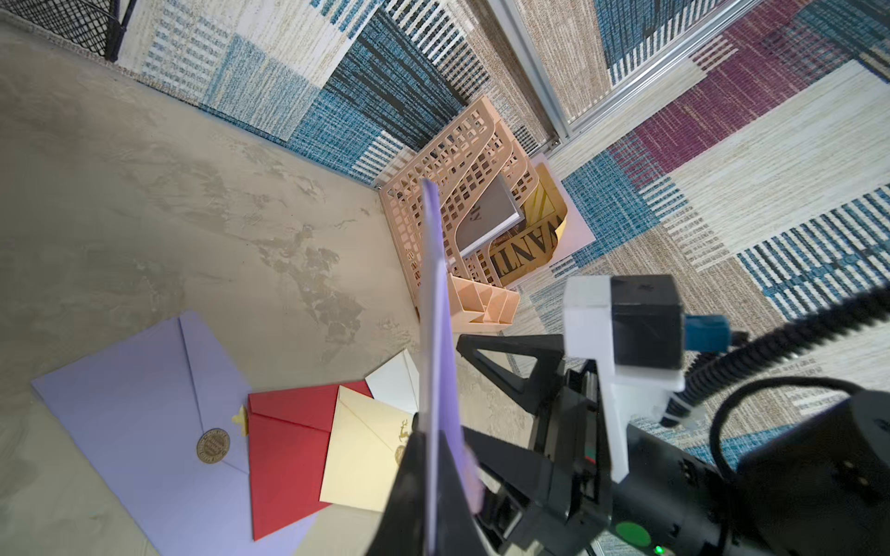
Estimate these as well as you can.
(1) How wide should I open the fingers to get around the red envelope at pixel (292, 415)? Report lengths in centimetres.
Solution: 7.2 centimetres
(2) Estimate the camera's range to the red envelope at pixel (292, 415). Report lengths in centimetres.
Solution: 31.7 centimetres
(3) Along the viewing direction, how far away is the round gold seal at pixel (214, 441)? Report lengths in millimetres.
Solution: 262 millimetres
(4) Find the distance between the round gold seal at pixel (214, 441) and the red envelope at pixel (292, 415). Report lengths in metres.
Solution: 0.069 metres
